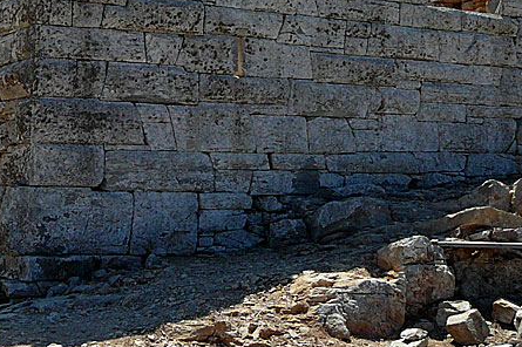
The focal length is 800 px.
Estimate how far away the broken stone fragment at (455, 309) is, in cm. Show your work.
Edge pixels: (436, 325), (469, 302)
Physical size ≈ 30.9 cm
Apparent size = √((469 − 436)² + (325 − 302)²) = 40 px
Depth = focal length × physical size ÷ apparent size = 800 × 30.9 ÷ 40 = 618.0 cm
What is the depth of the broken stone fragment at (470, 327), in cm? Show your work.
Edge pixels: (445, 327), (489, 327)
Physical size ≈ 31.5 cm
Apparent size = 489 − 445 = 44 px
Depth = focal length × physical size ÷ apparent size = 800 × 31.5 ÷ 44 = 572.7 cm
